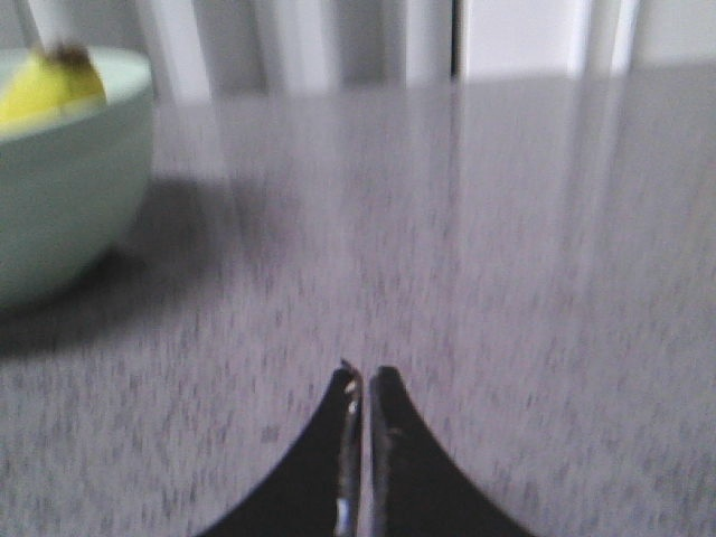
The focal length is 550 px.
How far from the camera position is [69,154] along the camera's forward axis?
206mm

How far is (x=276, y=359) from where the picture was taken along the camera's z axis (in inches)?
8.52

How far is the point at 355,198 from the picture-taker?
346 millimetres

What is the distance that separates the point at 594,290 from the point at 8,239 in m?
0.240

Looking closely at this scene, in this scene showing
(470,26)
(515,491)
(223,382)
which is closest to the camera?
(515,491)

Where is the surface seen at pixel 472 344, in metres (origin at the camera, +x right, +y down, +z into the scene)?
(0.044, 0.035, 0.218)

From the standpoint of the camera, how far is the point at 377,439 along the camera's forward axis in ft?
0.281

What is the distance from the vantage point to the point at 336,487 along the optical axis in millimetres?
73

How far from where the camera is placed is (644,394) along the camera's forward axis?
0.625 ft

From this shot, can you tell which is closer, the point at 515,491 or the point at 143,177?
the point at 515,491

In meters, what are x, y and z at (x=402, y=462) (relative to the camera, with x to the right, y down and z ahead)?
(0.006, 0.029, 0.078)

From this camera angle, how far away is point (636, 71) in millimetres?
591

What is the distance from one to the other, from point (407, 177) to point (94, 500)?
26.7 cm

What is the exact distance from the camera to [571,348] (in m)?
0.213

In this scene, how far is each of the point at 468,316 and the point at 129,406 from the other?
0.137 m

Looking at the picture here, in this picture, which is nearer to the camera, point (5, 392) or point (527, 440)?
point (527, 440)

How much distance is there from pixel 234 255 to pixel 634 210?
8.76 inches

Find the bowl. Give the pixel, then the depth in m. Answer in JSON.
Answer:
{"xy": [63, 180], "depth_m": 0.209}
